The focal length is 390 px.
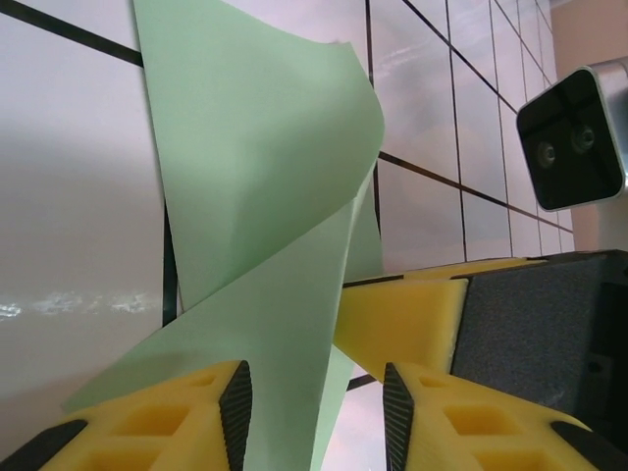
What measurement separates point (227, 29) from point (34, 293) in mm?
96

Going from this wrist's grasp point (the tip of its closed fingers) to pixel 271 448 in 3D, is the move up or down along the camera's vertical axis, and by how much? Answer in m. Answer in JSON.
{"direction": "down", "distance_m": 0.028}

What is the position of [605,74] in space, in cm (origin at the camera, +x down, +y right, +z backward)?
(-4.8, 8.6, -11.3)

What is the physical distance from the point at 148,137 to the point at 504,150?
321 mm

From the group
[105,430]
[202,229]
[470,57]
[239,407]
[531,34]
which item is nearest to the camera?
[105,430]

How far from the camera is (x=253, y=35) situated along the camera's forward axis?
0.133m

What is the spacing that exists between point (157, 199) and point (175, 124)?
0.074ft

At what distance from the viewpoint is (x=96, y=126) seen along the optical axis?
9.3 cm

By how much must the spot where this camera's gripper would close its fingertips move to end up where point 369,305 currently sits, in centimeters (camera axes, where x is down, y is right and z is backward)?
(-1.5, 1.4, -1.4)

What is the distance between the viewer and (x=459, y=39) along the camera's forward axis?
281 mm

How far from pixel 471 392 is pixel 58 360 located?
0.085 meters

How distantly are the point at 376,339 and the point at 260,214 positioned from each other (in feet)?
0.178

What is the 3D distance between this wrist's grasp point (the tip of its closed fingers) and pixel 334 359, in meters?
0.053

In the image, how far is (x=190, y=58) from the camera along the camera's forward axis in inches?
4.48

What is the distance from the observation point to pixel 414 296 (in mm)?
98

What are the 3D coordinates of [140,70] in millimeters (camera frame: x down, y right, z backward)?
(-45, -46, -102)

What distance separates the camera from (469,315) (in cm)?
9.2

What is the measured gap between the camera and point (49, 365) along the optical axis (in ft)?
0.266

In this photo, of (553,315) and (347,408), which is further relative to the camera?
(347,408)

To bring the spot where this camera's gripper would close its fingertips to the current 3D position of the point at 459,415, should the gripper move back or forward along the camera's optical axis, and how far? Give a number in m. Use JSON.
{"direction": "back", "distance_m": 0.023}

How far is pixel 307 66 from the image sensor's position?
152 mm

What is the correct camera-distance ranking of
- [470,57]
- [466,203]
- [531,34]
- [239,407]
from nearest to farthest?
1. [239,407]
2. [466,203]
3. [470,57]
4. [531,34]

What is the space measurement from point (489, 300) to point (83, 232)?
0.096 meters

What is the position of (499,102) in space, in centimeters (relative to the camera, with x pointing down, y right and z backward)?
(-12.0, 16.7, -34.2)

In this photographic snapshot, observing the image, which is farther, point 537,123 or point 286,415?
point 537,123

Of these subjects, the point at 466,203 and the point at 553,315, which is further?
the point at 466,203

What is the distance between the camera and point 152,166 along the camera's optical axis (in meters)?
0.102
